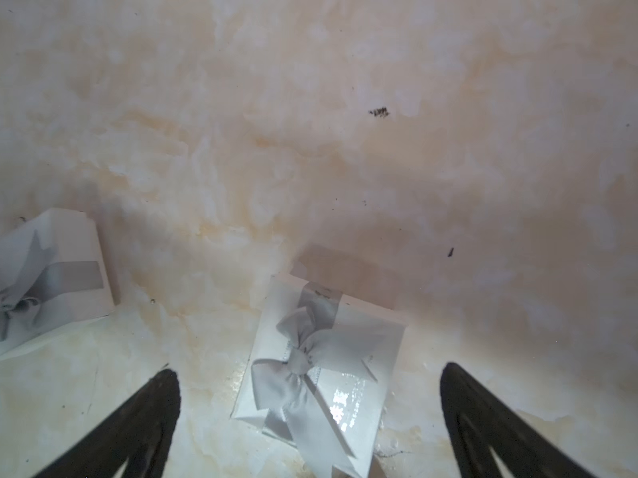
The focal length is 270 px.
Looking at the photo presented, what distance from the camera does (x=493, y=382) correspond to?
0.534 feet

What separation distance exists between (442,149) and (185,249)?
0.626 feet

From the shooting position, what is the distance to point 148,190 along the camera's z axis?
204 mm

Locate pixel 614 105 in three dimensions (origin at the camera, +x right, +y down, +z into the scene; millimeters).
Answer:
(177, -75, 164)

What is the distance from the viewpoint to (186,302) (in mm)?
192

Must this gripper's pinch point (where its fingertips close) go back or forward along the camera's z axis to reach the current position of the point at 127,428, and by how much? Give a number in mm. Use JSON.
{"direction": "back", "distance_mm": 30}

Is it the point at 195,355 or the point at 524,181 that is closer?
the point at 524,181

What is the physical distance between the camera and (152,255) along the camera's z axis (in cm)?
19.9

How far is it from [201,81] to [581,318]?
29.2 centimetres

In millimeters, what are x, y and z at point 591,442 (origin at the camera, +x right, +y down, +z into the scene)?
(147, 102, 154)

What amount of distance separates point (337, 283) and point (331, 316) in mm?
42

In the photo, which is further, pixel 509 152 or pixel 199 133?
pixel 199 133

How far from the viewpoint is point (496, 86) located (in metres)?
0.174

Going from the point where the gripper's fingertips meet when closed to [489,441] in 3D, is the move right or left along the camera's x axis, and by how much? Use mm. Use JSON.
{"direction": "right", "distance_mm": 50}

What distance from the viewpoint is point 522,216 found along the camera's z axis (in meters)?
0.167

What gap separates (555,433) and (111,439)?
0.690ft

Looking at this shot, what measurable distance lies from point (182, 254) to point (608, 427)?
0.900 ft

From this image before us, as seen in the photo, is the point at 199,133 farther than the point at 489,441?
Yes

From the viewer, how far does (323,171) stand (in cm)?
18.6

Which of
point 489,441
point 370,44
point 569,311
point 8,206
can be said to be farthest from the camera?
point 8,206

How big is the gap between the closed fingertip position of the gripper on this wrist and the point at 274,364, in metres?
0.051

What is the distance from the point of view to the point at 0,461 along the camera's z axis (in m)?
0.204

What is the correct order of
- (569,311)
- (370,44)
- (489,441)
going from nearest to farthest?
(489,441), (569,311), (370,44)

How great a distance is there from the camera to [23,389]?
206mm

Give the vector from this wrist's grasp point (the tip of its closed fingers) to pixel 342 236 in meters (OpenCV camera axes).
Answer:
(0.018, -0.050, 0.084)

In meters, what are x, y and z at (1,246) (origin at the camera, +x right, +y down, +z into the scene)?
(-0.212, 0.005, 0.170)

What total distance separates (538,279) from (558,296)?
0.013 meters
